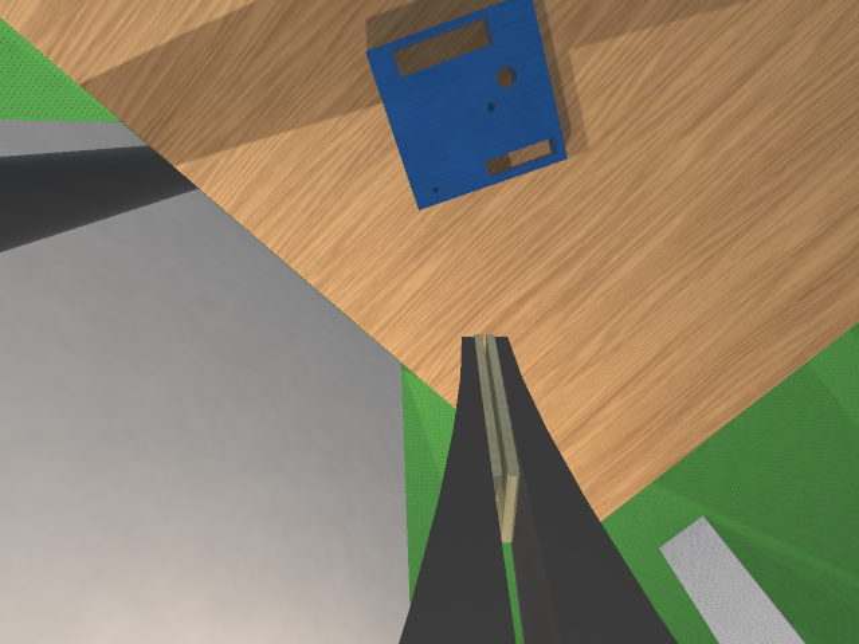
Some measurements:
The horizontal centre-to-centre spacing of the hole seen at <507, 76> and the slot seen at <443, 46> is 5 centimeters.
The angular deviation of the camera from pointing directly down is 21 deg.
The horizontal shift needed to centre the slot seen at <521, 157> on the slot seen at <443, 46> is 10 centimeters.
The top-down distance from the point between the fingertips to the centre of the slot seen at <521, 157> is 9 centimeters.
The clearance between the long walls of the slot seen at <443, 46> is 2 centimeters.
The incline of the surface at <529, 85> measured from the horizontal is 0 deg.
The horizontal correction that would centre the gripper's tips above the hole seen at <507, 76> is 11 centimeters.
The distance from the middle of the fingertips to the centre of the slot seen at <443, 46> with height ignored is 11 centimeters.
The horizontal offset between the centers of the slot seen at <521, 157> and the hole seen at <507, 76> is 6 centimeters.
